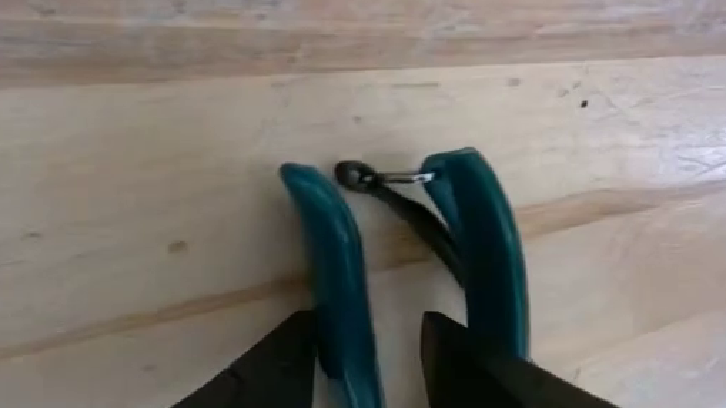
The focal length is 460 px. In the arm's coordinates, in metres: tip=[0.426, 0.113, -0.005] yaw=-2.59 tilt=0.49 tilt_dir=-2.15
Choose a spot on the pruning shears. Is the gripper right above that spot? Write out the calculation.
Pruning shears: pixel (344, 278)
Where the gripper would land: (363, 330)
Gap right in the picture ≈ -0.015 m
Gap up in the picture ≈ 0.017 m
Picture right, in the arm's axes = (cos(yaw), sin(yaw)) = (cos(-2.59), sin(-2.59)) = (-0.852, -0.524)
Picture up, in the arm's axes = (-sin(yaw), cos(yaw)) = (0.524, -0.852)
Move = gap right × picture right + gap up × picture up = -0.015 × (-0.852, -0.524) + 0.017 × (0.524, -0.852) = (0.022, -0.007) m
Goal = tip + move = (0.426, 0.113) + (0.022, -0.007) = (0.448, 0.106) m
Distance to move = √(0.022² + (-0.007)²) = 0.023 m
Lined up (within 0.02 m)? 0.023 ≥ 0.02, so no
